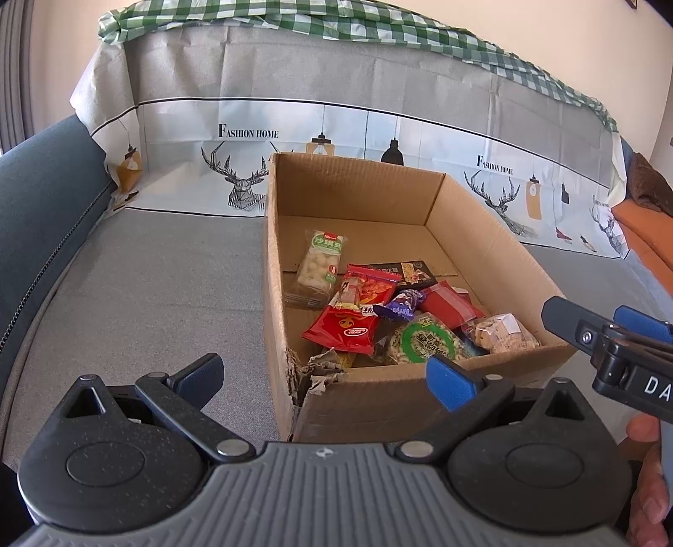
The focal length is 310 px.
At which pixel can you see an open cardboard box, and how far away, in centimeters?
[496,235], 35.7 centimeters

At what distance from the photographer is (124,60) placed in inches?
15.69

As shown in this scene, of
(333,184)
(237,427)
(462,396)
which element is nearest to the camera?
(462,396)

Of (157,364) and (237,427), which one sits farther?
(157,364)

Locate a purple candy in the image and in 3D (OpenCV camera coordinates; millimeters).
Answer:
(400,304), at (71, 22, 301)

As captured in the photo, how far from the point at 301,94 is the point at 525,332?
1.907 ft

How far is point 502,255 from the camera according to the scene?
0.35 metres

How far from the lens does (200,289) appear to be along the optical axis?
0.36 m

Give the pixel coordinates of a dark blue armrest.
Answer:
(38, 202)

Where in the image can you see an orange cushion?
[648, 227]

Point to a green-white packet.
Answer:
(318, 264)

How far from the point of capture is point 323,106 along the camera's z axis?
1.904 ft

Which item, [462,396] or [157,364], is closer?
[462,396]

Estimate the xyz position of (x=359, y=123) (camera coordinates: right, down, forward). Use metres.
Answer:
(0.069, -0.340, 0.611)

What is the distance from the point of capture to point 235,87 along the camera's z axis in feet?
1.72

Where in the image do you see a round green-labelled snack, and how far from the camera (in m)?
(425, 341), 0.287 m

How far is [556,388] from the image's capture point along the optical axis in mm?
77

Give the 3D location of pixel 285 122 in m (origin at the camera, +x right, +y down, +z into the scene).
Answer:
(-0.086, -0.329, 0.584)

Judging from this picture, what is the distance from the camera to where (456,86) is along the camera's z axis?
598 mm

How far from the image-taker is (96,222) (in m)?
0.43

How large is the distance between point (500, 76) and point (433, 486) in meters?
0.90

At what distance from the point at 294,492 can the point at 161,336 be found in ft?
0.99

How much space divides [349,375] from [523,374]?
0.16 meters
